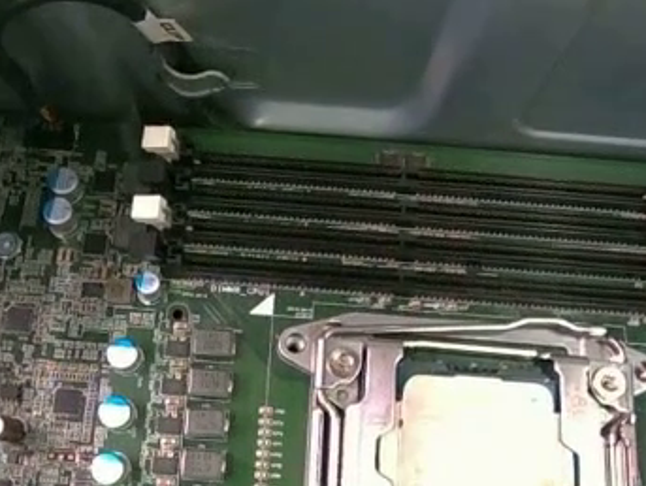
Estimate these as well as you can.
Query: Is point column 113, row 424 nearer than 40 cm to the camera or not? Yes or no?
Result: yes
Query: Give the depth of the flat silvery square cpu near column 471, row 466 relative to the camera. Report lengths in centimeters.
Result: about 19.0 cm
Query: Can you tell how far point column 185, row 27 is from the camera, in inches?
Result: about 7.3 in
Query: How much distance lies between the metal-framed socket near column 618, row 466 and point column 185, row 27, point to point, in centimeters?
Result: about 15.6 cm
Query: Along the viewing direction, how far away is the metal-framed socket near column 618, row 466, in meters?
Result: about 0.196 m
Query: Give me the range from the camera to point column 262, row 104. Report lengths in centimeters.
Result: about 21.8 cm
